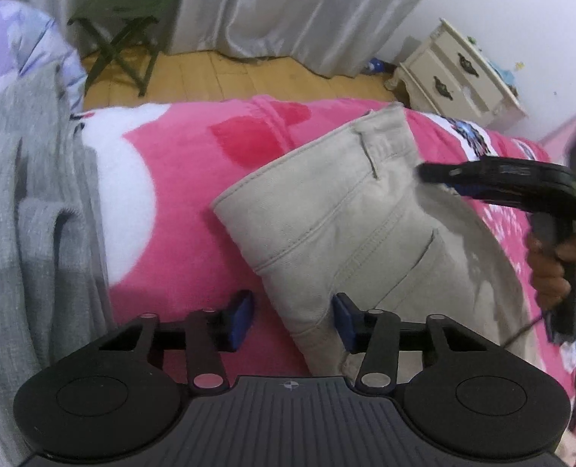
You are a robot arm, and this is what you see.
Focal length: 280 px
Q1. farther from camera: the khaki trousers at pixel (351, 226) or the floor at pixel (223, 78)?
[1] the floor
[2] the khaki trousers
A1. 1

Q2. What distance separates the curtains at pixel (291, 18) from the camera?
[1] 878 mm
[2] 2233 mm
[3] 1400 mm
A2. 1

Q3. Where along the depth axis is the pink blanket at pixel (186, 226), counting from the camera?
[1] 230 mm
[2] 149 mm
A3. 2

